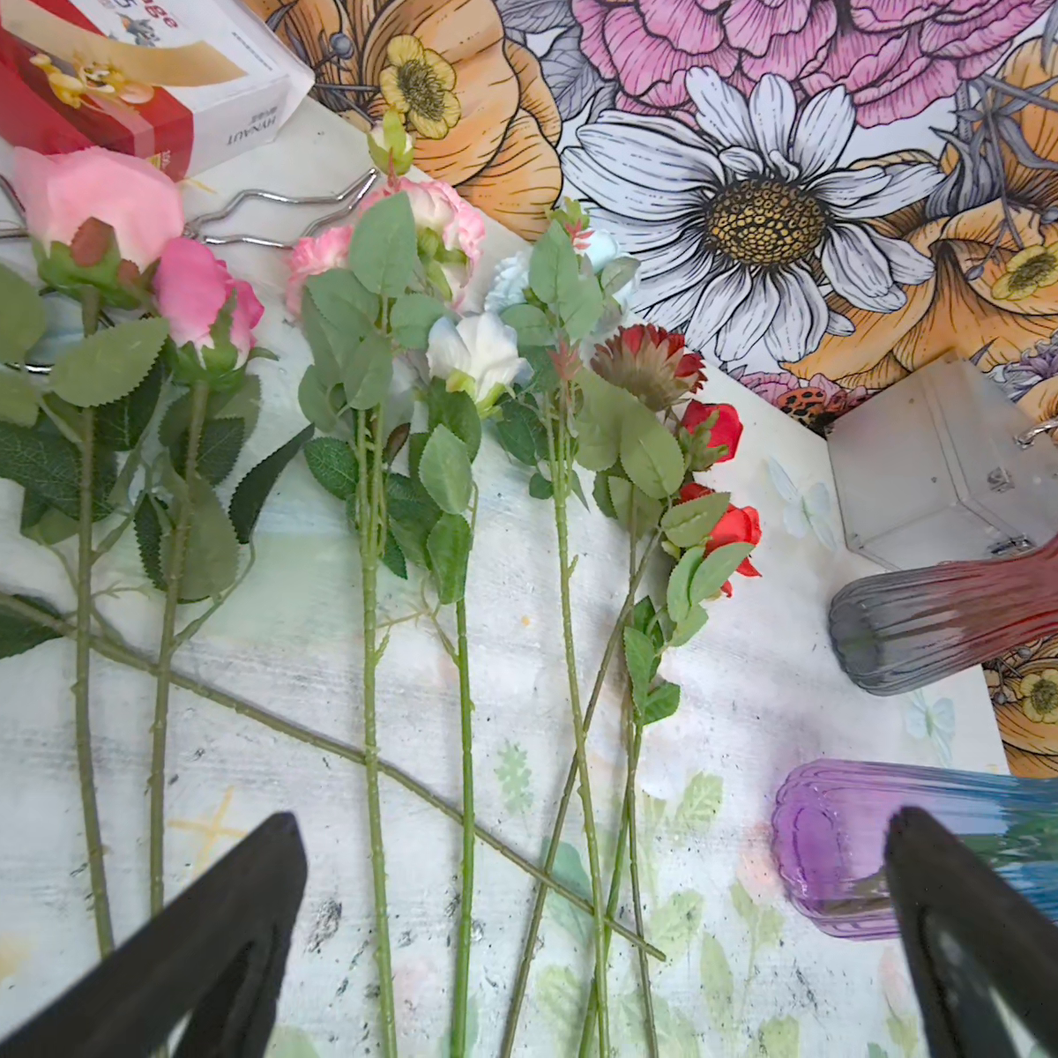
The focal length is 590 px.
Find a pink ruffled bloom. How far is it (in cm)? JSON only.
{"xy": [906, 49], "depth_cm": 40.1}
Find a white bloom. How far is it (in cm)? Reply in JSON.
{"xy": [730, 200], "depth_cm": 49.4}
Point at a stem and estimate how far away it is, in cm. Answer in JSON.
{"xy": [201, 387], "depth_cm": 28.5}
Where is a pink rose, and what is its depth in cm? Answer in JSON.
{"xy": [95, 182], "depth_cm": 25.6}
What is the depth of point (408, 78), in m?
0.425
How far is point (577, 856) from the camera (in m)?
0.329
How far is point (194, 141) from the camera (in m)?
0.318
